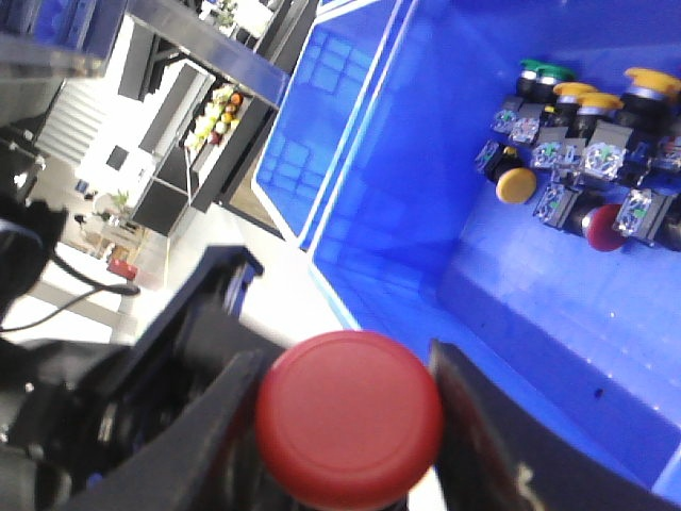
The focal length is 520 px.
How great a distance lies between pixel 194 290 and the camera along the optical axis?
197mm

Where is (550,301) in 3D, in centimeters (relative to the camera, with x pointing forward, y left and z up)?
(45.5, -18.4, -5.0)

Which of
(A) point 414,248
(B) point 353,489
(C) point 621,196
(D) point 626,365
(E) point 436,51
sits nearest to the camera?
(B) point 353,489

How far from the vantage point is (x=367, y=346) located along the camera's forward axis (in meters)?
0.120

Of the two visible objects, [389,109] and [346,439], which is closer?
[346,439]

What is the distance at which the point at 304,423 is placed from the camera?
0.348 ft

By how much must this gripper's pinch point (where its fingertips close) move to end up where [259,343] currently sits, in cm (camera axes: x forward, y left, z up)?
(7.1, 3.1, -0.4)

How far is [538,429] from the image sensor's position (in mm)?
80

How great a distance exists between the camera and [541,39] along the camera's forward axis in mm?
494

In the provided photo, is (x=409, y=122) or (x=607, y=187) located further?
(x=409, y=122)

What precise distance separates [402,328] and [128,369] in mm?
346

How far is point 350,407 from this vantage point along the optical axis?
0.110 metres

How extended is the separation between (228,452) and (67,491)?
0.299ft

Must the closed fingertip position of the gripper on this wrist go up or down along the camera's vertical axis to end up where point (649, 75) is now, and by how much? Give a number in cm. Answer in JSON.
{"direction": "up", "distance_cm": 15.0}

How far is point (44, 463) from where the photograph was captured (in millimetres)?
148

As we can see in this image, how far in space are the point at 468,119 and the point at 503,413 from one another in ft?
1.704

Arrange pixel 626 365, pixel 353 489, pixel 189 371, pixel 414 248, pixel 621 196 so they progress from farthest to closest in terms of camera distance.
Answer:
pixel 414 248
pixel 621 196
pixel 626 365
pixel 189 371
pixel 353 489

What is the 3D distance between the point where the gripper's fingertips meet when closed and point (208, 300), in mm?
98

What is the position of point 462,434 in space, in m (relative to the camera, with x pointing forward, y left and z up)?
(0.095, -0.023, -0.035)

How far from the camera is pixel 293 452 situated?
0.102 meters

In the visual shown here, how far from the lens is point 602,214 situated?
1.322 feet

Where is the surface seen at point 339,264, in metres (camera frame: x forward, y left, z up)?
(0.574, -0.003, -0.023)

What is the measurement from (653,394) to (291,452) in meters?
0.337

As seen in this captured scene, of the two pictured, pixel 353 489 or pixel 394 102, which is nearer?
pixel 353 489

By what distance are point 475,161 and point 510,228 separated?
9.4 centimetres

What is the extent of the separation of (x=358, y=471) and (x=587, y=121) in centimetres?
42.8

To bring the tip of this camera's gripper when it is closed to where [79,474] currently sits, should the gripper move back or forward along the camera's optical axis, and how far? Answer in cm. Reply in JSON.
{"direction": "forward", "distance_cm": 3.4}
